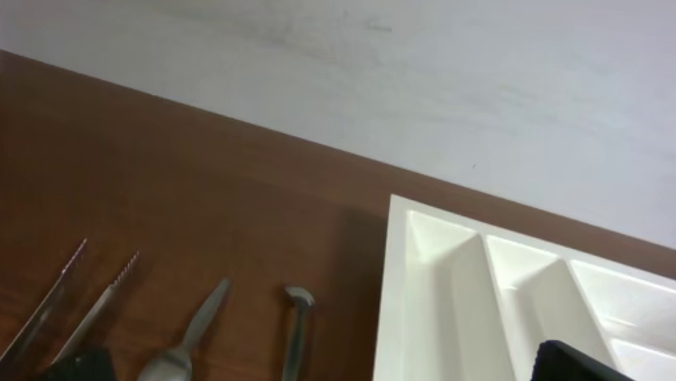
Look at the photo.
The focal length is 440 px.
**Is the surface at column 610, row 148 less than 40 cm away from where the picture was taken? Yes or no?**
No

**checking depth order, the surface at column 472, row 227 or the surface at column 359, row 86 nearer the camera? Tell me briefly.**
The surface at column 472, row 227, it seems.

**The surface at column 178, row 95 closer than the surface at column 112, row 331? Yes or no?**
No

